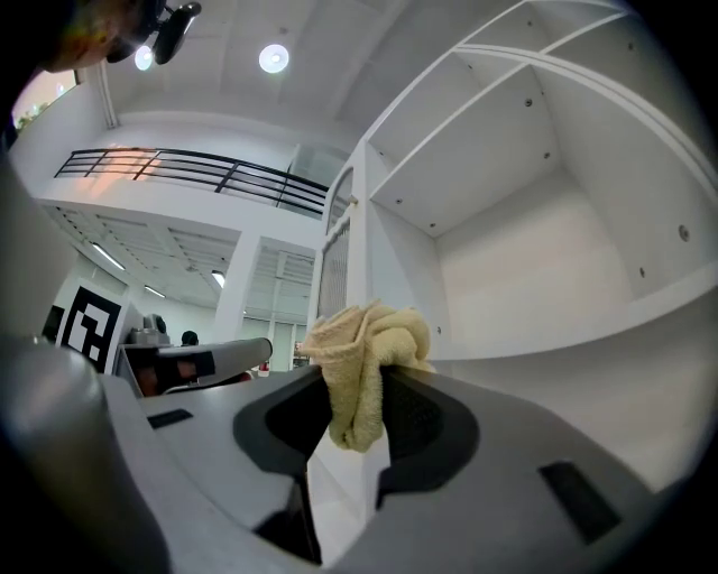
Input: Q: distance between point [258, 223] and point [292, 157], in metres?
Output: My estimate is 2.130 m.
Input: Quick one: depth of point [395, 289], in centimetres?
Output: 29.8 cm.
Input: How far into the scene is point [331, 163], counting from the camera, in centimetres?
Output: Approximately 306.1 cm.
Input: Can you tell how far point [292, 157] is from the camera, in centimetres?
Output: 271.6 cm or so.
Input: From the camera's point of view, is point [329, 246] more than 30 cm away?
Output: Yep.
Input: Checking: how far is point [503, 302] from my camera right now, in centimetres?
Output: About 28.4 cm from the camera.
